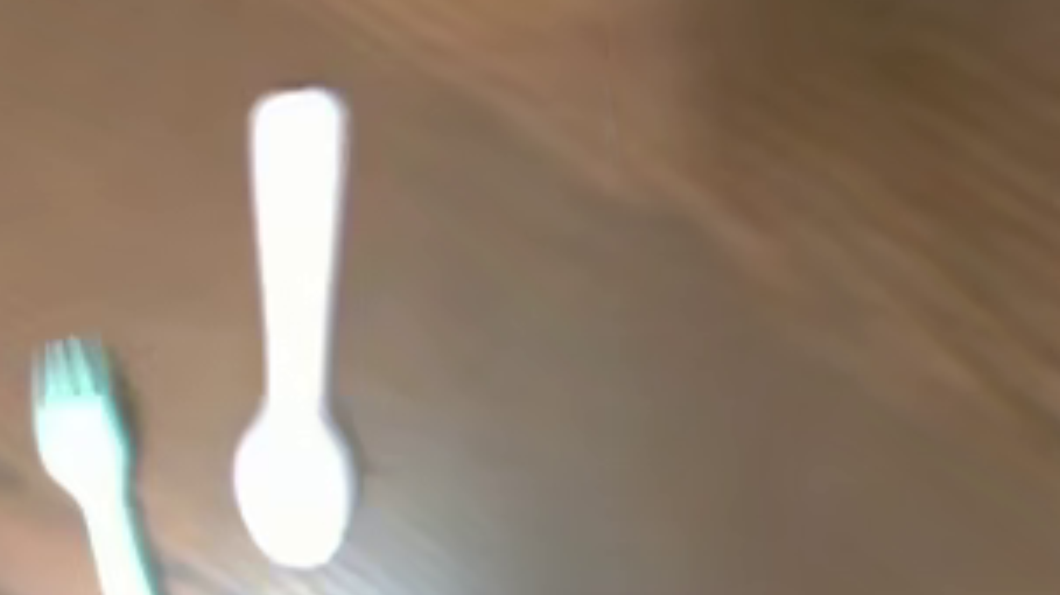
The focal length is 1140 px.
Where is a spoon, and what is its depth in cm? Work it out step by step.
Location: (292, 460)
Edge pixels: (295, 92), (295, 565)
Apparent size = 565 − 92 = 473 px
Physical size ≈ 16.2 cm
Depth = focal length × physical size / apparent size = 1140 × 16.2 / 473 = 39.0 cm
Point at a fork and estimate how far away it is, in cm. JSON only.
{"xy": [82, 428], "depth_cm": 39.5}
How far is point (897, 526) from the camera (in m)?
0.360
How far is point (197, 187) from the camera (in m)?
0.399
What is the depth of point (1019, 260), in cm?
35.7
